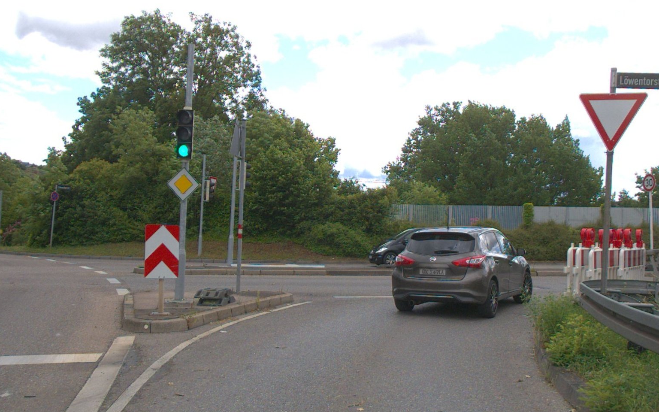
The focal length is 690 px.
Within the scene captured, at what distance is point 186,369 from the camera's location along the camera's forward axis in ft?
24.2

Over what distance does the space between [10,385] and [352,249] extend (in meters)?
25.3

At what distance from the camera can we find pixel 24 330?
9625 millimetres

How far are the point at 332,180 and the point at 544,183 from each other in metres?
24.0

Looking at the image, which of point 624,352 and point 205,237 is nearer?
point 624,352

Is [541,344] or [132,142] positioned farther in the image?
[132,142]

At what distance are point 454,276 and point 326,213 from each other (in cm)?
2138

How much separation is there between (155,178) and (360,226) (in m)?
10.1

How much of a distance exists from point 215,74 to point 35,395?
37.1 metres

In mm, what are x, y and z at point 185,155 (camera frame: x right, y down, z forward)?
(-6838, -2294, 32770)

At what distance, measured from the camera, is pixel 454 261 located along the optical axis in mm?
11436

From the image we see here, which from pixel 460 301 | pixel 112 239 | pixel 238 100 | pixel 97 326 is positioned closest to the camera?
pixel 97 326

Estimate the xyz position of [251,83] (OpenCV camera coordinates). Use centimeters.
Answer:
(-482, -714, 4266)

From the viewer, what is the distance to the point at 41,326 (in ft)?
32.6

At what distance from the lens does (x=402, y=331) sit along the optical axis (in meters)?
10.2

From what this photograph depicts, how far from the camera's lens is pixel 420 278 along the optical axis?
458 inches

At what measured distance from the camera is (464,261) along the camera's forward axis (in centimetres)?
1144

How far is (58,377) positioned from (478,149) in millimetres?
49515

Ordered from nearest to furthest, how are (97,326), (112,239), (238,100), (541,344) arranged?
(541,344), (97,326), (112,239), (238,100)

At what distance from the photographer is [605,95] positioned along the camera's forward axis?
29.0ft

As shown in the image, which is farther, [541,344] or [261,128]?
[261,128]

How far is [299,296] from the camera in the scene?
47.6ft

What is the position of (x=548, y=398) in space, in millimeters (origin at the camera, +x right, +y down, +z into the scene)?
(2016, 1686, 6363)
